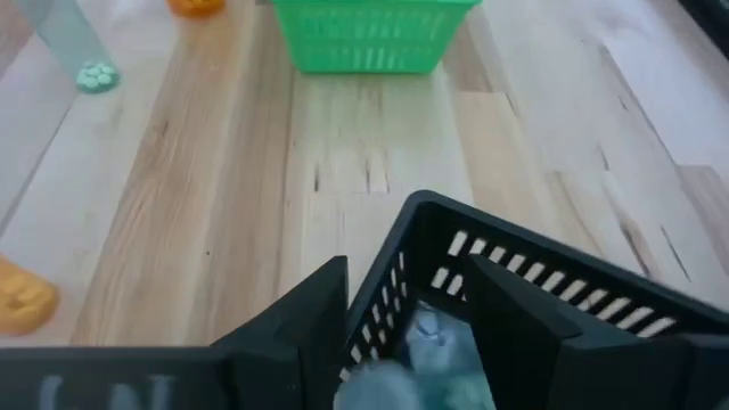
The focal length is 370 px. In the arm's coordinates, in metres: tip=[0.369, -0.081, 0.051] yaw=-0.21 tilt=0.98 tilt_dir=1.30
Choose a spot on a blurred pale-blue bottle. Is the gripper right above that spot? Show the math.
Blurred pale-blue bottle: at (416, 353)
Going straight down, the gripper lands at: (391, 306)
Gap right in the picture ≈ 0.013 m
Gap up in the picture ≈ -0.010 m
Picture right, in the arm's axes = (cos(yaw), sin(yaw)) = (cos(-0.21), sin(-0.21)) = (0.978, -0.208)
Picture up, in the arm's axes = (-sin(yaw), cos(yaw)) = (0.208, 0.978)
Move = gap right × picture right + gap up × picture up = 0.013 × (0.978, -0.208) + (-0.010) × (0.208, 0.978) = (0.011, -0.012) m
New position = tip + move = (0.369, -0.081) + (0.011, -0.012) = (0.380, -0.093) m
Distance to move = √(0.011² + (-0.012)²) = 0.016 m
Lined up (within 0.02 m)? 0.016 < 0.02, so yes
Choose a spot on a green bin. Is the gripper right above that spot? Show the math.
Green bin: at (370, 33)
Going straight down, the gripper lands at: (391, 306)
Gap right in the picture ≈ -0.009 m
Gap up in the picture ≈ 0.149 m
Picture right, in the arm's axes = (cos(yaw), sin(yaw)) = (cos(-0.21), sin(-0.21)) = (0.978, -0.208)
Picture up, in the arm's axes = (-sin(yaw), cos(yaw)) = (0.208, 0.978)
Move = gap right × picture right + gap up × picture up = -0.009 × (0.978, -0.208) + 0.149 × (0.208, 0.978) = (0.022, 0.148) m
New position = tip + move = (0.369, -0.081) + (0.022, 0.148) = (0.391, 0.067) m
Distance to move = √(0.022² + 0.148²) = 0.150 m
Lined up (within 0.02 m)? 0.150 ≥ 0.02, so no
